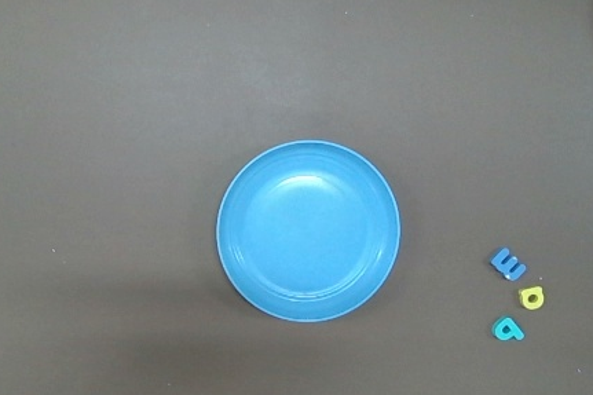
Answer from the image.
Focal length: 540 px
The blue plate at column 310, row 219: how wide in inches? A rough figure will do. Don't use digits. eight inches
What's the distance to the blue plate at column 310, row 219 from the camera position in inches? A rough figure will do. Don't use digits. twenty-three inches
